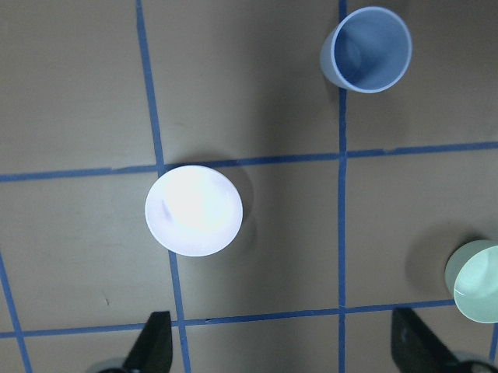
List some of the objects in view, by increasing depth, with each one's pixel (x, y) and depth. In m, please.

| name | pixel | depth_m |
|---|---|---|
| blue cup | [370, 50] | 0.413 |
| white plate | [195, 210] | 0.484 |
| light green cup | [471, 272] | 0.525 |

